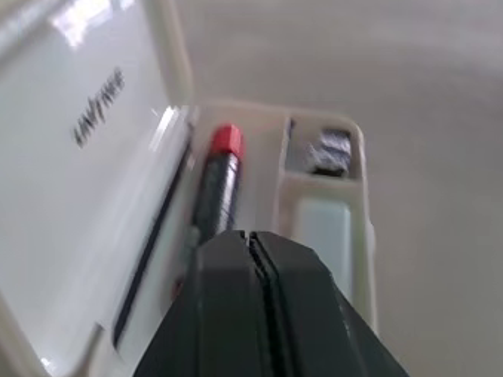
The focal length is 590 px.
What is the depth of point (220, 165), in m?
0.262
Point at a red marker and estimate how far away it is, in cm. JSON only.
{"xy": [215, 187], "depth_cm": 24.8}
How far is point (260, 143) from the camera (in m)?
0.296
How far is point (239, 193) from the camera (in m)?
0.261
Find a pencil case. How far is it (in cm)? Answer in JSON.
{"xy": [52, 140], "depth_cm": 17.7}
